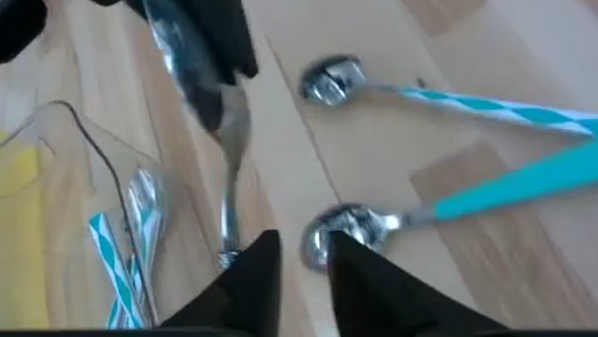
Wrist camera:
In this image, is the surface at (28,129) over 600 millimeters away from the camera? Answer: no
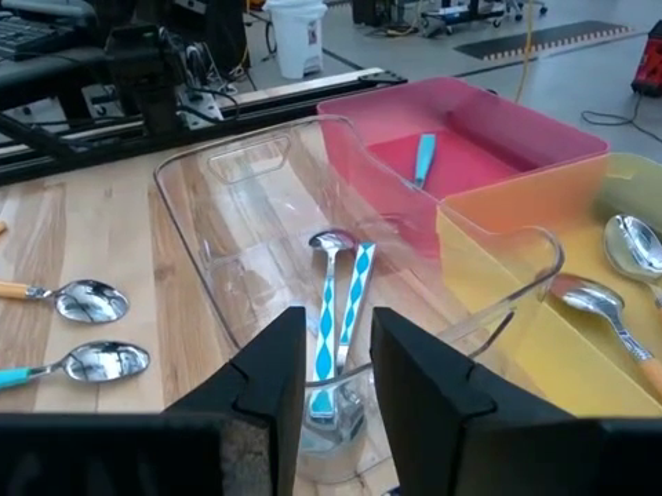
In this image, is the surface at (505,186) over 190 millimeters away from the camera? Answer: yes
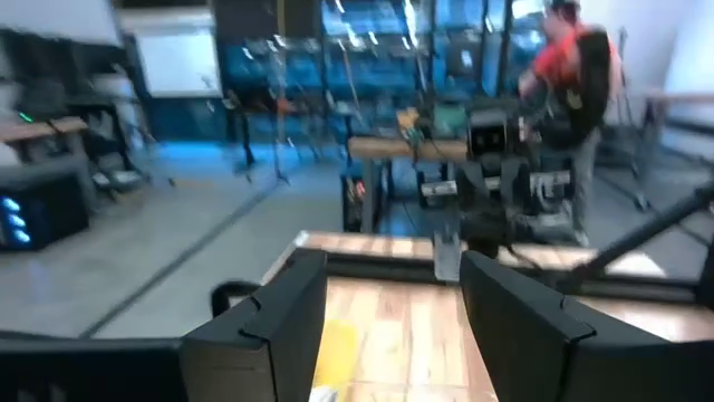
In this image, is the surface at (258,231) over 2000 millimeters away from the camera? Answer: yes
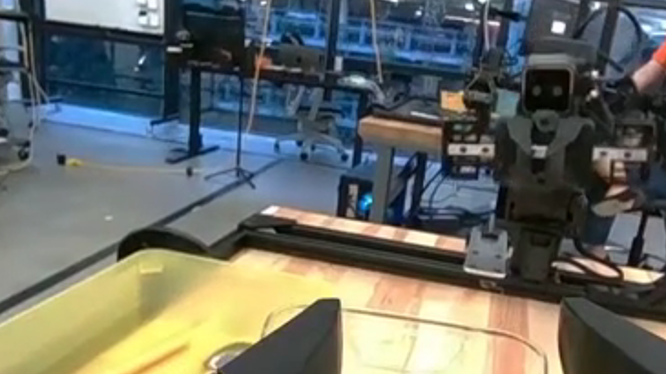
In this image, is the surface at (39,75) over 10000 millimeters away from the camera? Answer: no
